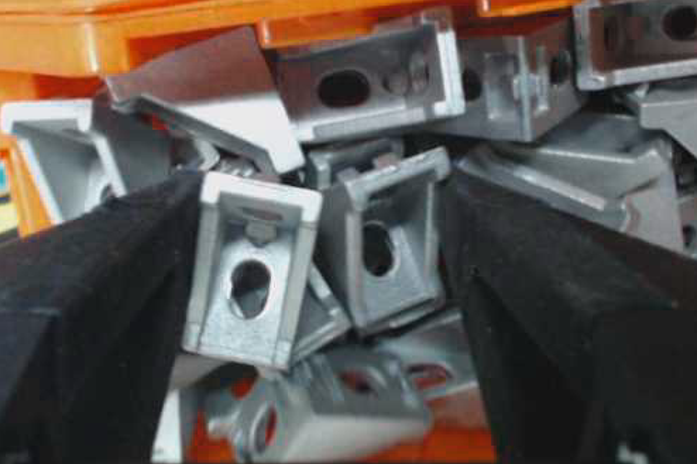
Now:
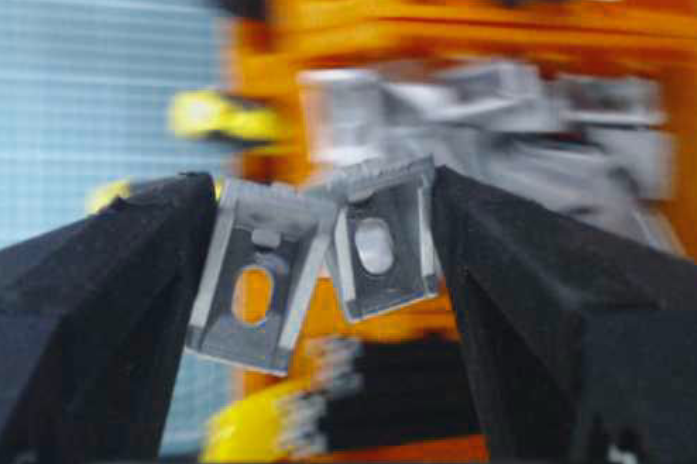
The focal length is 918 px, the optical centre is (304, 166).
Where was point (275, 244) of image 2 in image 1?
moved
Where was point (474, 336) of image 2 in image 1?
on the gripper
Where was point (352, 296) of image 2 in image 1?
moved
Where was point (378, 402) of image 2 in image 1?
out of view
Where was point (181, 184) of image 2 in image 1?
on the gripper
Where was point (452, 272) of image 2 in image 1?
on the gripper
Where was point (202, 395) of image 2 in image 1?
hidden
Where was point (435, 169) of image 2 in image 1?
moved
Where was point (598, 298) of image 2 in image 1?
on the gripper
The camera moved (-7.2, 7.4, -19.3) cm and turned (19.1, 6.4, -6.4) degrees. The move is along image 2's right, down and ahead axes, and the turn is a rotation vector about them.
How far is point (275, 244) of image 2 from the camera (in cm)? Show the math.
Same point in image 1: it moved, so can't triangulate
Depth by eye ~ 16.3 cm
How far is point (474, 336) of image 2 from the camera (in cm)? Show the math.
Same point in image 1: it moves with the camera, so can't triangulate
Depth by eye ~ 12.8 cm
